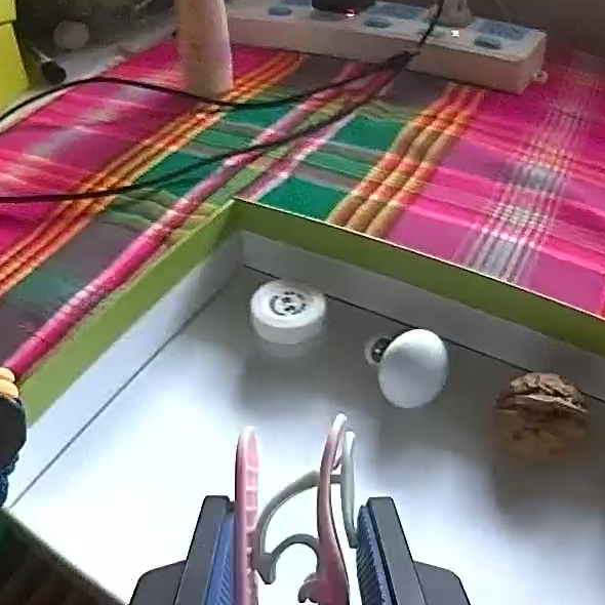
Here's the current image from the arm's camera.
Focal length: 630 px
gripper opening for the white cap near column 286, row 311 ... 0.026 m
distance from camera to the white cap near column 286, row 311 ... 0.218 m
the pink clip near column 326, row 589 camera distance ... 0.110 m
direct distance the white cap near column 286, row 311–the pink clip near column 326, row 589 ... 0.124 m
